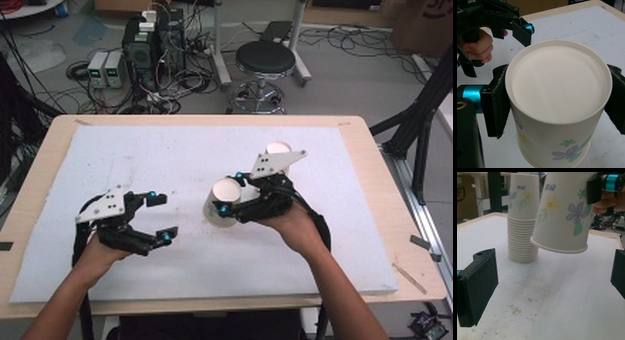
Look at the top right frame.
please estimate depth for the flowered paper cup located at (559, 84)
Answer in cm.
8.8 centimeters
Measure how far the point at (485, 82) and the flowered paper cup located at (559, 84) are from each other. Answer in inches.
11.1 inches
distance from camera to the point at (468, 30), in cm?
21.4 centimeters
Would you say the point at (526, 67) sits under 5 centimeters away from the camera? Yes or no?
no
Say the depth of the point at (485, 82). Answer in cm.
33.9 centimeters
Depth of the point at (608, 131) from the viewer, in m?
0.250 meters
